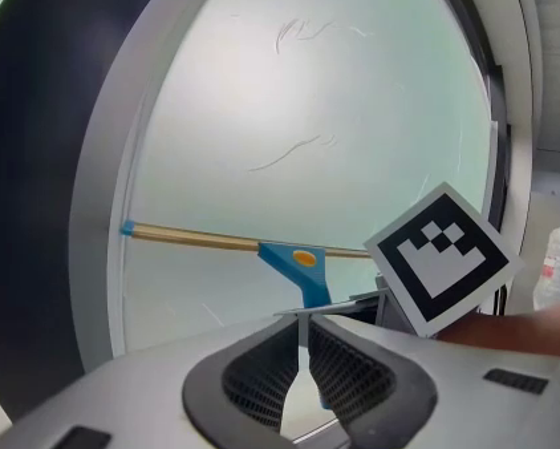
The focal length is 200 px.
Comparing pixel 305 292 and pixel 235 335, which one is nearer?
pixel 235 335

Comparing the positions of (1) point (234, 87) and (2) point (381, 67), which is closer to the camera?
(1) point (234, 87)

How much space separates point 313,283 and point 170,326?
16.4 centimetres

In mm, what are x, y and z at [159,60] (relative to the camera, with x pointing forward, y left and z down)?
(128, 105, -136)

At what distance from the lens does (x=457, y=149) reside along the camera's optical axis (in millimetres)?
494

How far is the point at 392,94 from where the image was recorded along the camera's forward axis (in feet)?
0.938

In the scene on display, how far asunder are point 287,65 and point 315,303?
0.261m

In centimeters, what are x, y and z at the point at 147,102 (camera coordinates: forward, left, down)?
(13.4, 11.0, -9.7)

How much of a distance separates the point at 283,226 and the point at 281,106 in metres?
0.139

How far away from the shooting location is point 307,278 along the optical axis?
0.625 ft

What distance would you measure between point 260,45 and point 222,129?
0.108 meters

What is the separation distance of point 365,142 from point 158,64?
0.910 feet

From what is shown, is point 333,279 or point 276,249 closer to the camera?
point 276,249

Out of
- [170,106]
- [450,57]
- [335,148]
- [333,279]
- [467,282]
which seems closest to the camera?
[467,282]

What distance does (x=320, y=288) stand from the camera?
187mm

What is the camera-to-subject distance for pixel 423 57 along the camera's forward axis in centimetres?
32.2

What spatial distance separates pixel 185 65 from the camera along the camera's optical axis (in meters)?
0.150

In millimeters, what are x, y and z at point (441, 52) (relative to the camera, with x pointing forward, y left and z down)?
(365, -468, -519)

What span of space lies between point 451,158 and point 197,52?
2.298 ft

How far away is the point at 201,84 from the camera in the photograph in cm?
16.2

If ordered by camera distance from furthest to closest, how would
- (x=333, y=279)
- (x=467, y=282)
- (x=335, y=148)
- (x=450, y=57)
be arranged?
(x=450, y=57)
(x=333, y=279)
(x=335, y=148)
(x=467, y=282)

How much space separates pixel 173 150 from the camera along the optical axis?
167 mm

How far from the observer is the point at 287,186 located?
0.753 ft
